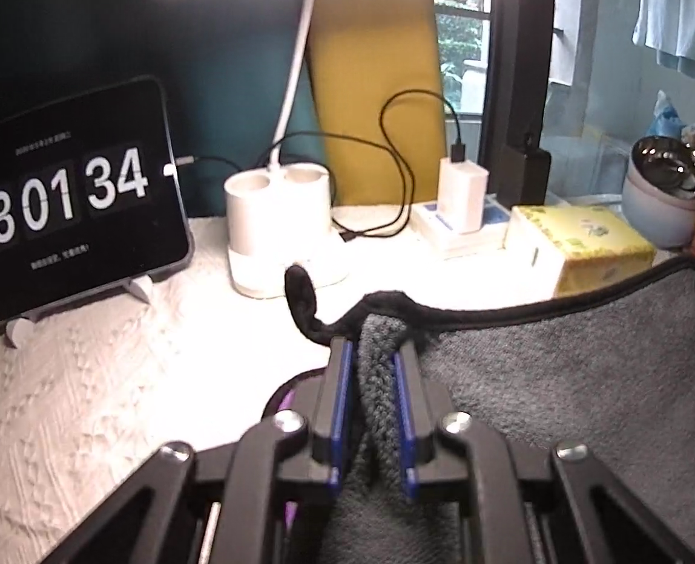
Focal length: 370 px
Distance of the clock tablet at [69, 202] from the lens? Report lengths in centimetres. Tell me briefly. It's about 24.9 centimeters away.
Is the lit desk lamp at [281, 232] more in the foreground than the white textured cloth at [69, 401]? No.
So how much further back is the spot at [229, 151] than the dark grey towel at [583, 389], then? Report lengths in centimetres. Tell me briefly. The gap is 20.4 centimeters.
camera-to-spot at [571, 43] minus camera-to-spot at [331, 521]? Report lengths in centimetres. Tell me briefly. The spot at [571, 43] is 133.7 centimeters farther back.
depth from camera for the spot at [246, 512]
Report lengths in centimetres. Tell me briefly. 5.4 centimeters or so.
Compute the depth of the spot at [221, 543] in camera coordinates. Report lengths in centimetres. Tell me briefly. It's about 4.7 centimeters away.
Range to the spot at [223, 1]? Report lengths in centimetres. Tell me briefly. 23.1 centimeters, roughly.
Compute the depth of the spot at [465, 304] in camera coordinates. Report lengths in centimetres. Tell me briefly. Estimated at 27.7 centimeters.
